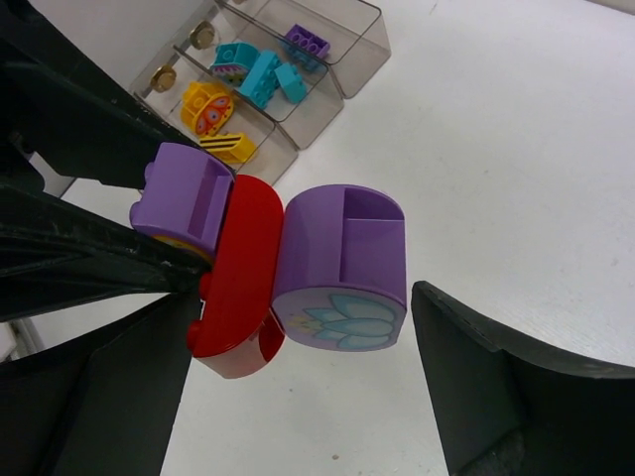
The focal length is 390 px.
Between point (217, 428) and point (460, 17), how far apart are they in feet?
1.646

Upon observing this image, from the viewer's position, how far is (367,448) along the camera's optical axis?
1.097ft

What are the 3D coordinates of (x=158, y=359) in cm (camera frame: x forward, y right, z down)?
(11.1, -4.6, 3.4)

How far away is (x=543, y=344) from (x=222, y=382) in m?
0.369

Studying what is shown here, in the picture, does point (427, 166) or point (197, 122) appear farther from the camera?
point (197, 122)

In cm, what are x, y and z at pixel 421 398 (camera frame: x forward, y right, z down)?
(33.1, 8.6, 13.3)

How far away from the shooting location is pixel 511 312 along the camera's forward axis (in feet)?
1.063

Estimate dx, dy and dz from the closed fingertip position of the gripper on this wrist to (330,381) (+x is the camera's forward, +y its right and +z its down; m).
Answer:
(0.212, 0.016, 0.111)

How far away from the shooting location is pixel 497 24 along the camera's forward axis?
403 millimetres

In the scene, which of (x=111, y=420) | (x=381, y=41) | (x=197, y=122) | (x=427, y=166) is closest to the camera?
(x=111, y=420)

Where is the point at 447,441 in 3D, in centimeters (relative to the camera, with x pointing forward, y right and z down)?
(11.0, 3.7, 5.7)

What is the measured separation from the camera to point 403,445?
12.80 inches

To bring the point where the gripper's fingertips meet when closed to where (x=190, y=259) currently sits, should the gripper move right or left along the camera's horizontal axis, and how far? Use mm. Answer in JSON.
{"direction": "left", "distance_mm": 34}

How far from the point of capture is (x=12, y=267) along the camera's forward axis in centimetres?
10.9

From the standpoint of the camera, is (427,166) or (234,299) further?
(427,166)

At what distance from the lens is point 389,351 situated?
0.351 m

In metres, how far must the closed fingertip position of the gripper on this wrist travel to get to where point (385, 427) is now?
0.241

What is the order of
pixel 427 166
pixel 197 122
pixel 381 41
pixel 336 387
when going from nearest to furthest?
pixel 336 387 → pixel 427 166 → pixel 381 41 → pixel 197 122

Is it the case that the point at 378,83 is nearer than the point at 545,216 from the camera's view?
No

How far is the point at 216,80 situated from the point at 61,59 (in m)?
0.378

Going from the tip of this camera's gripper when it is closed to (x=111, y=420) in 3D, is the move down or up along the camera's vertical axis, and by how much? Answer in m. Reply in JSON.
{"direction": "down", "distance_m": 0.021}

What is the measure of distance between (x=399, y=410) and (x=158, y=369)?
0.273m

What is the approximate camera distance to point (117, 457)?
0.088 m

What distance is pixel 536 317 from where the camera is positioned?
0.316m

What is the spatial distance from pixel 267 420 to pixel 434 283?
20.4cm

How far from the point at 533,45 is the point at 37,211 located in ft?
1.451

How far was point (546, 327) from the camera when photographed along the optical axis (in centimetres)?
31.2
